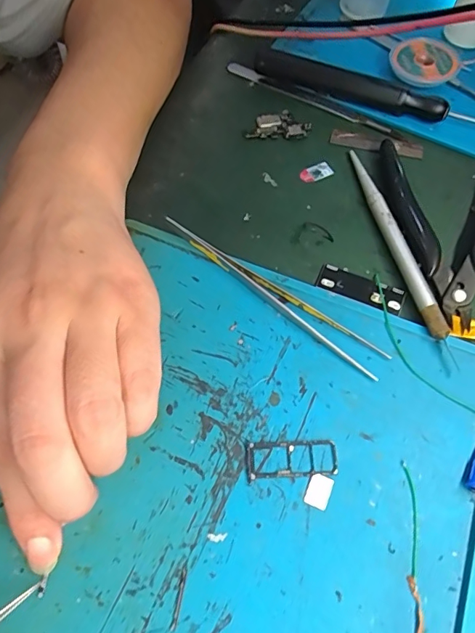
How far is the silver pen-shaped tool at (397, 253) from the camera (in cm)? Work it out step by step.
Edges: (349, 150), (444, 338)
Real span across the view ≈ 11.4 cm
Span in pixels = √((444 − 349)² + (338 − 150)²) = 211 px
Focal length ≈ 450 px
Depth = focal length × real span ÷ span in pixels = 450 × 11.4 ÷ 211 = 24.3 cm
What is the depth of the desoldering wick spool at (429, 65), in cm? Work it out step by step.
Edges: (389, 62), (461, 62)
Real span across the view ≈ 4.7 cm
Span in pixels = 461 − 389 = 72 px
Depth = focal length × real span ÷ span in pixels = 450 × 4.7 ÷ 72 = 29.4 cm
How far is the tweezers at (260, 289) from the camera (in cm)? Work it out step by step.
Edges: (166, 217), (378, 380)
Real span across the view ≈ 13.4 cm
Span in pixels = √((378 − 166)² + (380 − 217)²) = 267 px
Depth = focal length × real span ÷ span in pixels = 450 × 13.4 ÷ 267 = 22.6 cm
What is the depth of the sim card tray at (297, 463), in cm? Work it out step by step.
Edges: (245, 463), (336, 455)
Real span across the view ≈ 3.9 cm
Span in pixels = √((336 − 245)² + (463 − 455)²) = 91 px
Depth = focal length × real span ÷ span in pixels = 450 × 3.9 ÷ 91 = 19.3 cm
